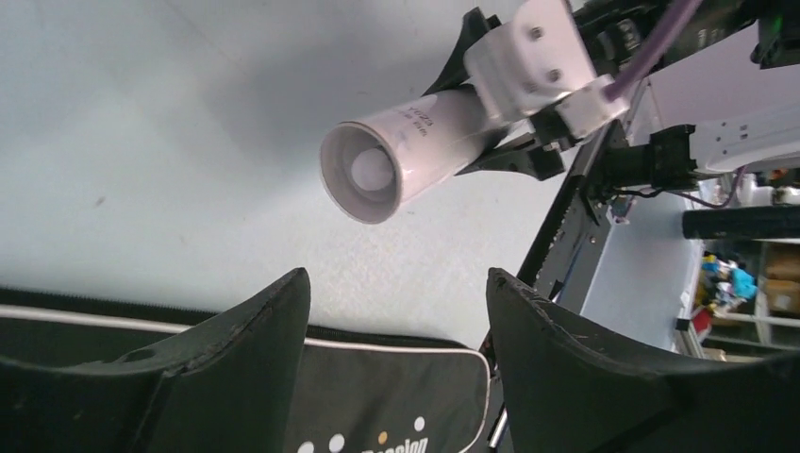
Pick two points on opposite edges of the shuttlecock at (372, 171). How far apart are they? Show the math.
Actual size ≈ 2.6 cm
Opposite edges: (359, 153), (384, 188)
Size in the image = sqrt((384 - 359)^2 + (188 - 153)^2) = 43 px
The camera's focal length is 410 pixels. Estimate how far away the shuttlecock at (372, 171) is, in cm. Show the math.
Depth = focal length * actual size / size in the image = 410 * 2.6 / 43 = 24.8 cm
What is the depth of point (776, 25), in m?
0.209
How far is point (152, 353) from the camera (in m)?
0.075
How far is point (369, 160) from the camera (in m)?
0.246
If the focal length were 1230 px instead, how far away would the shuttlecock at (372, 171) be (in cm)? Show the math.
Depth = focal length * actual size / size in the image = 1230 * 2.6 / 43 = 74.4 cm
